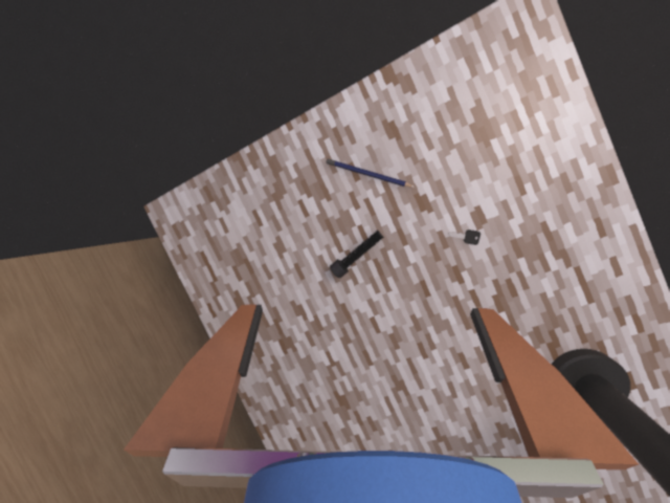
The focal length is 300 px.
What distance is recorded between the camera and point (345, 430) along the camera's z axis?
19.27 inches

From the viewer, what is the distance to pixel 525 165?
0.38m

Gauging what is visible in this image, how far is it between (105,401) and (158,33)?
4.208 ft

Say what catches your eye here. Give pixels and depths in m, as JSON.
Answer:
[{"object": "bolt", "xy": [355, 255], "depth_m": 0.423}, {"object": "pencil", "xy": [367, 173], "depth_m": 0.413}, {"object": "key", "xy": [468, 236], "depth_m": 0.406}]

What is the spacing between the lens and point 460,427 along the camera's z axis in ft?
1.49

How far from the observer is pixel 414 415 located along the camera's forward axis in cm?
46.4

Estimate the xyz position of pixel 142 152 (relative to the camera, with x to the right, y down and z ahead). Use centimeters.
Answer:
(-78.8, -40.6, 122.9)

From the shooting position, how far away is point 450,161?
1.306 ft

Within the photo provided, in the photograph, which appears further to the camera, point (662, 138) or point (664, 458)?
point (662, 138)

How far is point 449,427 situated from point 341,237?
0.33m

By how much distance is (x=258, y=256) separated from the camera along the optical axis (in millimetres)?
470

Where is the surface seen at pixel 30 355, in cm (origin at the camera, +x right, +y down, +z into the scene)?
(-46.5, 15.9, 45.8)

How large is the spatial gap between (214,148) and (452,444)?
46.91 inches

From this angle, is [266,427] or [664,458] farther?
[266,427]

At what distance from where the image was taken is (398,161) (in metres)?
0.41

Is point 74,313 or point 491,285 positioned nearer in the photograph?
point 491,285

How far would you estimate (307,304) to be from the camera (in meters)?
0.47

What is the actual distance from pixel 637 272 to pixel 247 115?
1.16 m
